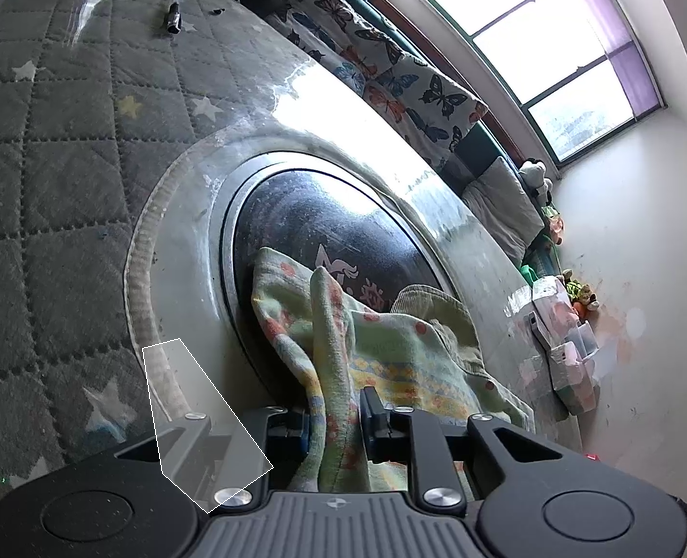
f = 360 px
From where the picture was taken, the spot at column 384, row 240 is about 31 cm away.
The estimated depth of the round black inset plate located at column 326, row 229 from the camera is 25 cm.
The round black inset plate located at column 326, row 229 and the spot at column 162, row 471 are 21 cm apart.
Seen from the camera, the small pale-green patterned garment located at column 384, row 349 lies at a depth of 20 cm.
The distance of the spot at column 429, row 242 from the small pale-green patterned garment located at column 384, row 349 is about 21 cm.
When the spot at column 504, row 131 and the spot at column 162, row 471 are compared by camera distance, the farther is the spot at column 504, row 131.
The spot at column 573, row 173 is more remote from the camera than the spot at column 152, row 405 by 244 cm.
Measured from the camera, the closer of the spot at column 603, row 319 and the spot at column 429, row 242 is the spot at column 429, row 242.
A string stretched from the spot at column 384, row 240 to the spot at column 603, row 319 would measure 214 cm.
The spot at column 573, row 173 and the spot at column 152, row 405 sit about 333 cm from each other.
